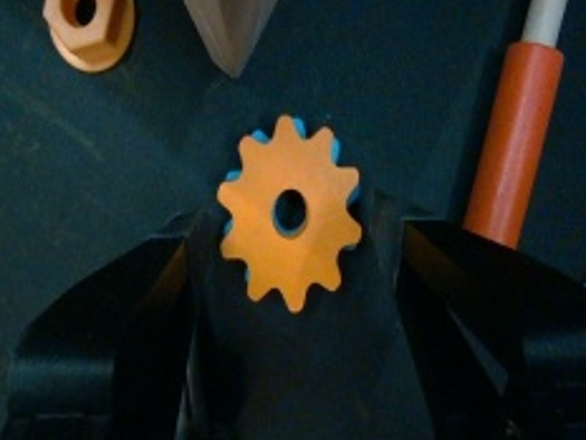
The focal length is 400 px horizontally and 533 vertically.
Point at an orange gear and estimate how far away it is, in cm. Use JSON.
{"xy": [289, 259], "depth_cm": 14.3}
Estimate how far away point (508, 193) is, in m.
0.146
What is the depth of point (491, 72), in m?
0.160
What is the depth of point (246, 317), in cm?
16.1
